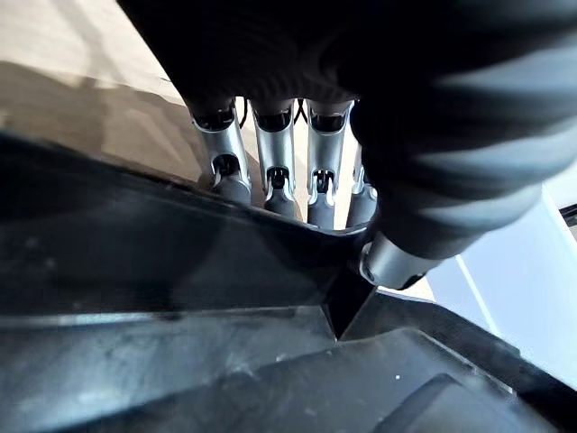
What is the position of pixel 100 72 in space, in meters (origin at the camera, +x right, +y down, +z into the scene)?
(-0.095, -0.079, 0.139)

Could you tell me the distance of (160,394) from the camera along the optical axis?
69 millimetres

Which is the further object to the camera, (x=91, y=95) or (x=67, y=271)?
(x=91, y=95)

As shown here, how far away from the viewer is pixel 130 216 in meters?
0.069

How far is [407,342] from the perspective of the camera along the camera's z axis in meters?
0.124

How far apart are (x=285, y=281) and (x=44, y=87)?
0.437 feet

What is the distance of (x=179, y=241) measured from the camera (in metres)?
0.078

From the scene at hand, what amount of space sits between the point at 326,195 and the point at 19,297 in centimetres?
12.3

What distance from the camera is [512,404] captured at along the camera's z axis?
11.9cm

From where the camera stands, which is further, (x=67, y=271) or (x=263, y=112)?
(x=263, y=112)

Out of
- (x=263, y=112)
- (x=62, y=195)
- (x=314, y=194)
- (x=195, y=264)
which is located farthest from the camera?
(x=314, y=194)

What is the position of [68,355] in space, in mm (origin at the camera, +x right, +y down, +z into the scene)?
(-54, 29, 67)

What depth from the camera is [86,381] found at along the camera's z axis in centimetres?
6.5

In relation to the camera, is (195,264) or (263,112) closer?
(195,264)

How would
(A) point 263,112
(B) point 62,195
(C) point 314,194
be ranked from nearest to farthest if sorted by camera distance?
(B) point 62,195
(A) point 263,112
(C) point 314,194

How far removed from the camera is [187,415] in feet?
0.219

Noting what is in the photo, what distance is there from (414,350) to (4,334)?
134mm

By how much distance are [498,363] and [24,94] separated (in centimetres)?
23.4

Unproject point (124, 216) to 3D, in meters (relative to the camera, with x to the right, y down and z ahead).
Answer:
(-0.041, -0.004, 0.069)

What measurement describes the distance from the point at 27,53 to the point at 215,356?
15.3cm

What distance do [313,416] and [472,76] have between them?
0.080 m

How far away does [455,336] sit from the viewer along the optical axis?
13.2cm

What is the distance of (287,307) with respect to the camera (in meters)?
0.102
